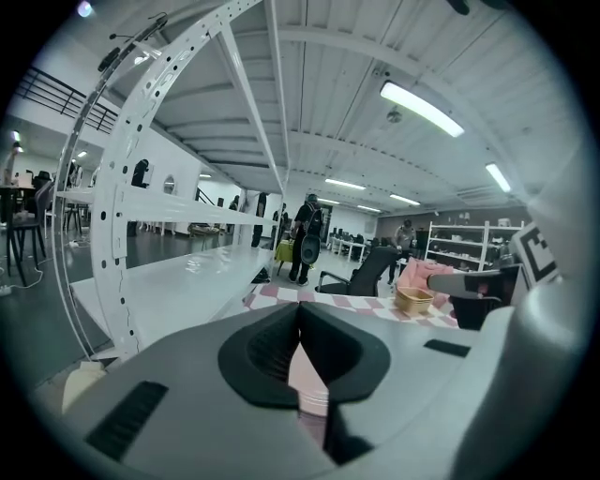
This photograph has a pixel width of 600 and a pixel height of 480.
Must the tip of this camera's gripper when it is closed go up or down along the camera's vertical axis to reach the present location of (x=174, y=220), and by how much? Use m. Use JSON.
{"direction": "up", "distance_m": 0.079}

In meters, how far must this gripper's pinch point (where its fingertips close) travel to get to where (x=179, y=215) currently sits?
0.276

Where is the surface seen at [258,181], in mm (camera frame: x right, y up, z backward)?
(-419, 565, -1418)

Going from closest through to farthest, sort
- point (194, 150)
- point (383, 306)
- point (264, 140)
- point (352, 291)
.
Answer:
point (383, 306) < point (264, 140) < point (194, 150) < point (352, 291)

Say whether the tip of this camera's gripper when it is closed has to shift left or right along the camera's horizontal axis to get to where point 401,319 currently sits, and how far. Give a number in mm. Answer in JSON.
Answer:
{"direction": "right", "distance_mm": 350}

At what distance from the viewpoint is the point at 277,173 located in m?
1.150

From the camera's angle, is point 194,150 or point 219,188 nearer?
point 194,150

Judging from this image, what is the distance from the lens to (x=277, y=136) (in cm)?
117.4

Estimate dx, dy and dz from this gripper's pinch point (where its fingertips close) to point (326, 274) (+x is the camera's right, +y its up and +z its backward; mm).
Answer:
(256, -311, -1140)

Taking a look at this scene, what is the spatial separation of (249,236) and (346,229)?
3745 mm

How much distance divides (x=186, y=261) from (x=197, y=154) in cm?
77.3

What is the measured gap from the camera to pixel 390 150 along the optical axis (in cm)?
233.0

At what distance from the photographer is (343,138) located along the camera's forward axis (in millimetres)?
2387

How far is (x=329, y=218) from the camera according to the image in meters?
4.952

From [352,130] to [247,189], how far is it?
2102mm

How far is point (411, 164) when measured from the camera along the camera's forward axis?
8.282 ft

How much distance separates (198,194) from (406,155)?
4.888 metres

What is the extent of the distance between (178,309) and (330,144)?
314.0cm

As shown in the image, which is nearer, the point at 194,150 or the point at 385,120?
the point at 194,150

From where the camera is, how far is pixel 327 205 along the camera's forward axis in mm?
4965

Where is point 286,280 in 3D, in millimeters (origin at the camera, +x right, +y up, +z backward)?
(-207, -840, -2479)

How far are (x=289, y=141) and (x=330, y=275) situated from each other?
8.649ft

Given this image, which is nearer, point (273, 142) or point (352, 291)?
point (352, 291)

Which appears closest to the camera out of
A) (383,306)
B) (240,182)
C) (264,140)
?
(383,306)

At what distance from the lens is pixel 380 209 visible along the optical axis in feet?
15.552

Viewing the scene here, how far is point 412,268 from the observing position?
5.176 ft

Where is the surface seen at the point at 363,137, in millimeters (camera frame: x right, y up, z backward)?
(1232, 1832, -2209)
